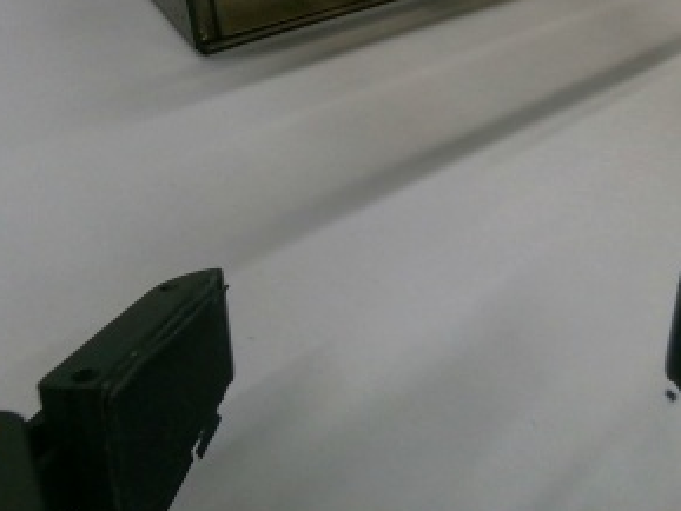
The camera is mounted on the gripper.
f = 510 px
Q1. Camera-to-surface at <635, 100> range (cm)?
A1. 19.8 cm

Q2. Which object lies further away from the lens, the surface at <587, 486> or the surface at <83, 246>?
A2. the surface at <83, 246>

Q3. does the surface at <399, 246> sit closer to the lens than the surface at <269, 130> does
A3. yes

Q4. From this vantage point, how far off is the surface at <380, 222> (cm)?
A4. 15.5 cm

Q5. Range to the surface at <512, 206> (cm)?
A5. 16.1 cm

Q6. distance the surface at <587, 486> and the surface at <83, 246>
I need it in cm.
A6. 14.2 cm

